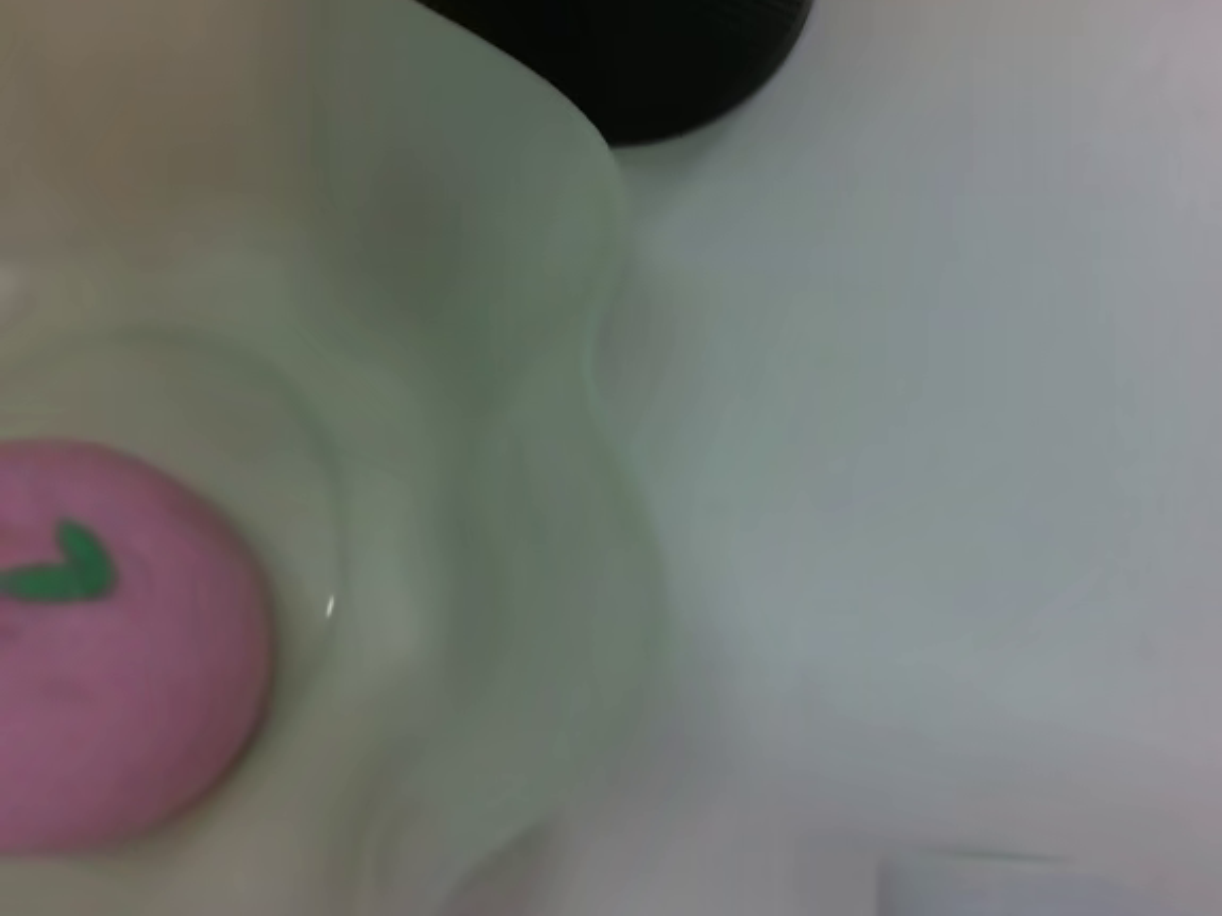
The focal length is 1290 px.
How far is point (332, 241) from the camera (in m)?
0.234
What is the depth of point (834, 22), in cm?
25.4
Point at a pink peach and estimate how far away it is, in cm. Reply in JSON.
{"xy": [107, 640], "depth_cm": 19.1}
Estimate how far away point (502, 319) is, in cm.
20.5
